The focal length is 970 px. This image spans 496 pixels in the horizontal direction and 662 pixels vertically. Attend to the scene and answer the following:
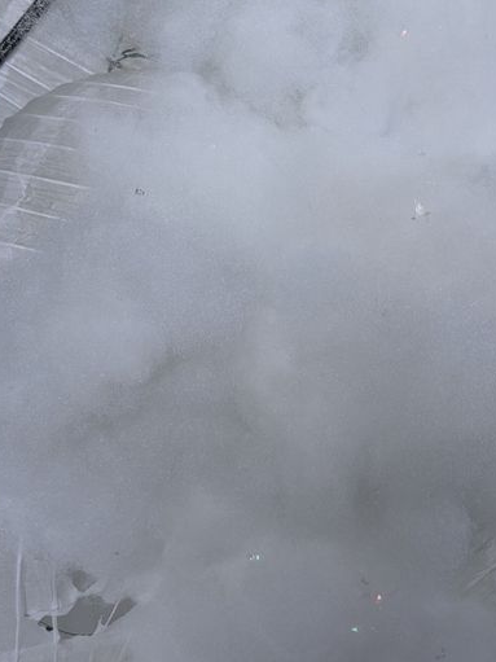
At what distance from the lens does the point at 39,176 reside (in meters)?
0.43

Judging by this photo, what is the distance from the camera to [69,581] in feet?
1.58

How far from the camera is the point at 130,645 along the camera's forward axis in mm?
512

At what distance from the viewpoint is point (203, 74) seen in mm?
429

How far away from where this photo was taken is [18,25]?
0.55 meters

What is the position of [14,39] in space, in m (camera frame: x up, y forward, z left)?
(0.17, 0.55, 0.13)

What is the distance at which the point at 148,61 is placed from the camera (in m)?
0.46

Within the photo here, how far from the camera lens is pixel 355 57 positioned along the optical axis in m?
0.42

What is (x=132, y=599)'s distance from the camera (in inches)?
19.3

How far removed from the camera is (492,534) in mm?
446
